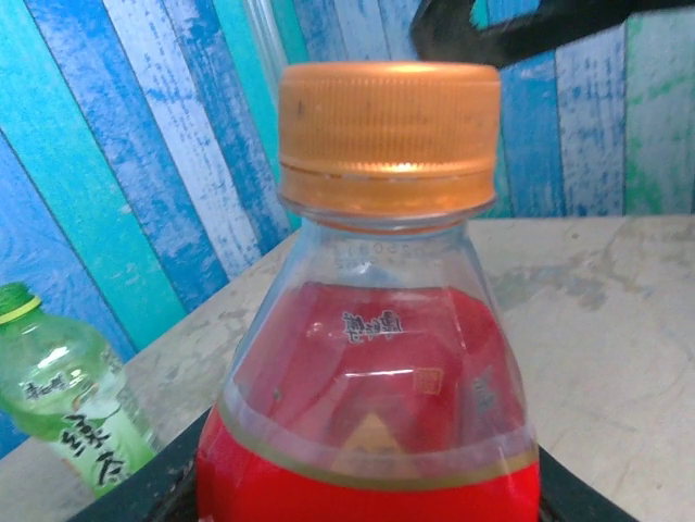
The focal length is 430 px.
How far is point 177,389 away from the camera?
0.490 meters

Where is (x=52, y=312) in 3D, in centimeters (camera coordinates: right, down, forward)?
(-36.8, 6.3, 51.9)

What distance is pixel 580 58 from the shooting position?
1.834 feet

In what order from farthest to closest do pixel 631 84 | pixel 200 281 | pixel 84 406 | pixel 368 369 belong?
1. pixel 200 281
2. pixel 631 84
3. pixel 84 406
4. pixel 368 369

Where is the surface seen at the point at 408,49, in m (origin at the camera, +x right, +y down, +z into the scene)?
(0.094, -0.337, 0.671)

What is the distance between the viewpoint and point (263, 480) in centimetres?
5.4

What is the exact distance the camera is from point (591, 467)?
0.288 metres

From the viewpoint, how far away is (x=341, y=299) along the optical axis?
0.062 m

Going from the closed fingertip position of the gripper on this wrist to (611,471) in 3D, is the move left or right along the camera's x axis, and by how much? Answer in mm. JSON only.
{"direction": "right", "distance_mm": 176}

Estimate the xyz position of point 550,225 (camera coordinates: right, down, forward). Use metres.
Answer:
(0.288, -0.052, 0.607)

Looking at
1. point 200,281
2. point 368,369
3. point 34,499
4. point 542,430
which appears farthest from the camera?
point 200,281

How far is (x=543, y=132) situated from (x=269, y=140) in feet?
1.587

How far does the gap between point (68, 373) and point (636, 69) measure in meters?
0.682

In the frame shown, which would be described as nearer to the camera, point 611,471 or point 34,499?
point 611,471

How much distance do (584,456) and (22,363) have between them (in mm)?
371

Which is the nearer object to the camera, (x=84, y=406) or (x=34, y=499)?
(x=84, y=406)

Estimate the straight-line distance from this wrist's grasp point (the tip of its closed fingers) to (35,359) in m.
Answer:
0.244

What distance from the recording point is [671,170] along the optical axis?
0.572m

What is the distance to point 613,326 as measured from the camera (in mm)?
399

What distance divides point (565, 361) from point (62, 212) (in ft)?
1.950

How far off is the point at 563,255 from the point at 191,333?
51.0 cm

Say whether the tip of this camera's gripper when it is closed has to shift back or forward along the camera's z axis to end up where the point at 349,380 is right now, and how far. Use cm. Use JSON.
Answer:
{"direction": "back", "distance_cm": 4.0}

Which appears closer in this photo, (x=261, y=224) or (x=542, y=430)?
(x=542, y=430)

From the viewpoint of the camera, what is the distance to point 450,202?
50mm

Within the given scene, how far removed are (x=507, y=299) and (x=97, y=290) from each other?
0.523 m

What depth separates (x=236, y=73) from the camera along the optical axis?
2.453ft

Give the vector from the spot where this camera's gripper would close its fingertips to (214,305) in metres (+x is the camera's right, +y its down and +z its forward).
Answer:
(-0.211, 0.035, 0.566)
